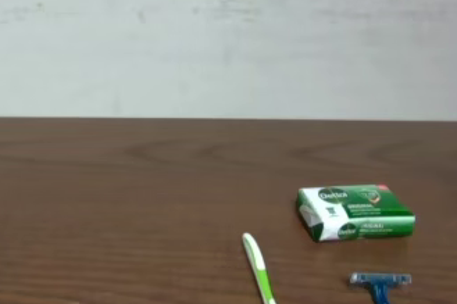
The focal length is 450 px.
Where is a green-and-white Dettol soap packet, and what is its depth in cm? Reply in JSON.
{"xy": [357, 211], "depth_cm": 38.5}
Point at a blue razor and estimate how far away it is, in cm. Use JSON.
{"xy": [377, 282], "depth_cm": 33.9}
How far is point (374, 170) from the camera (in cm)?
50.5
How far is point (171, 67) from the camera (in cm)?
57.9
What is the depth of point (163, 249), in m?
0.38
